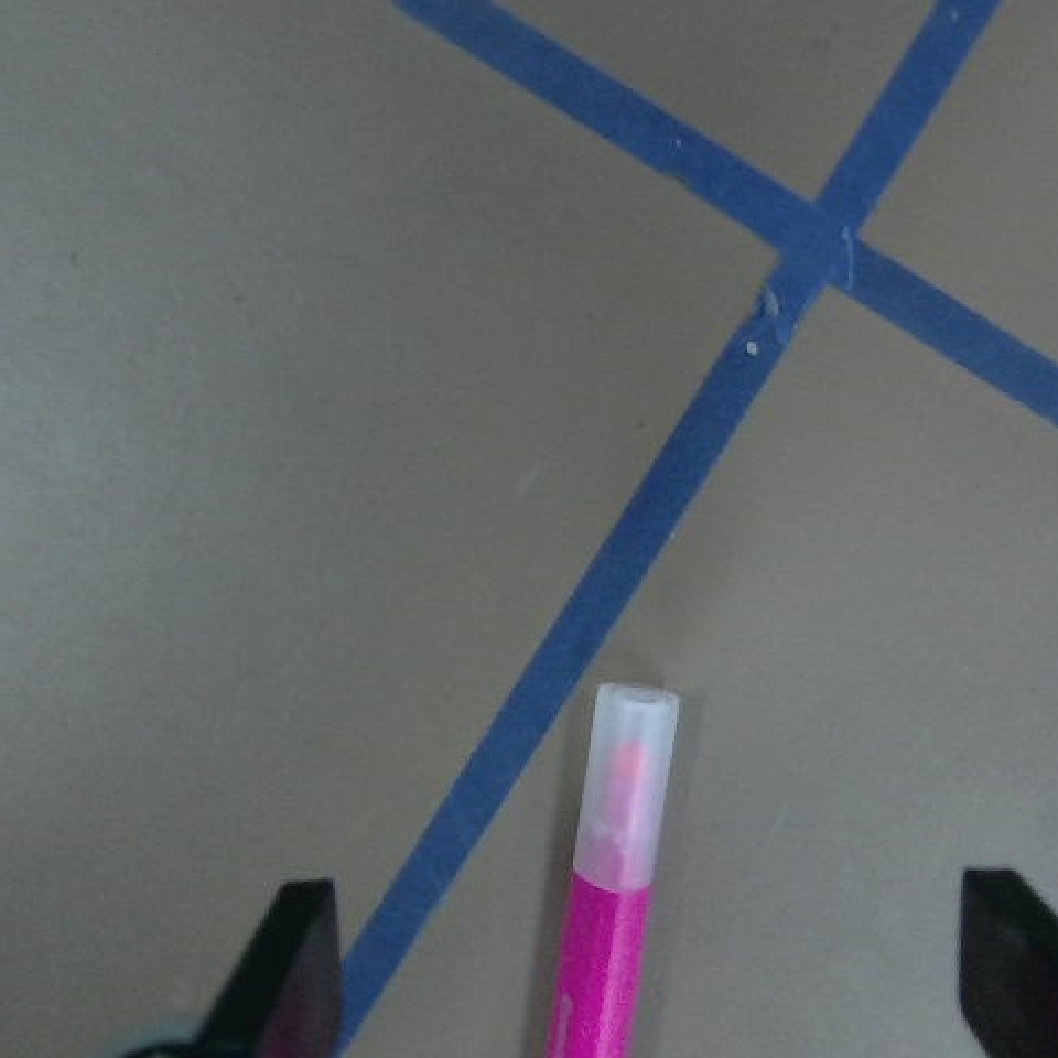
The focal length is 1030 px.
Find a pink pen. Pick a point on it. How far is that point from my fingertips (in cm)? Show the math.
Where the fingertips would meet: pixel (641, 898), depth ~ 16.0 cm
Pink pen: pixel (633, 721), depth ~ 18.7 cm
Ahead = object depth - fingertip depth = 18.7 - 16.0 = 2.7 cm
Right of the fingertips ~ 0.0 cm
Down from the fingertips ~ -2.3 cm
Total distance = sqrt(ahead**2 + right**2 + down**2) = sqrt(2.7**2 + 0.0**2 + (-2.3)**2) = 3.5 cm
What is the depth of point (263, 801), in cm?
19.7
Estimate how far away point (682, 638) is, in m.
0.20
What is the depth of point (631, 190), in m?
0.19
